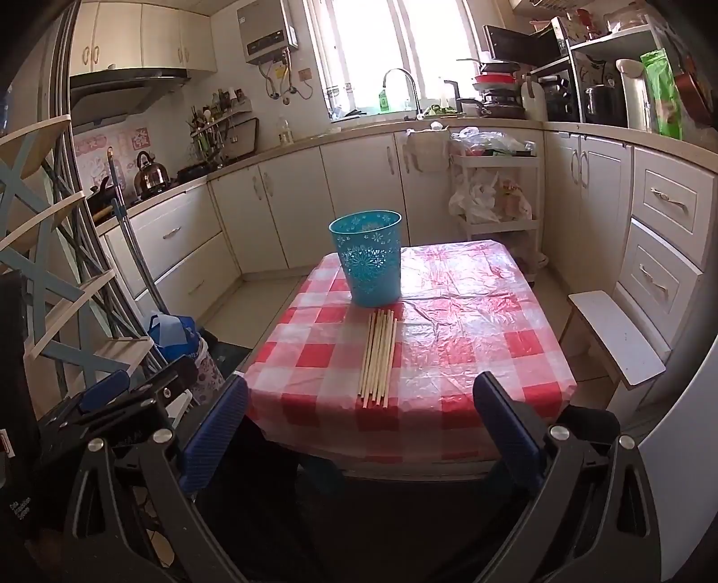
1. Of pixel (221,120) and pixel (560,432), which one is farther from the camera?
pixel (221,120)
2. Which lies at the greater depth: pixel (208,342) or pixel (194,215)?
pixel (194,215)
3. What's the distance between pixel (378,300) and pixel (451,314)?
approx. 14.0 centimeters
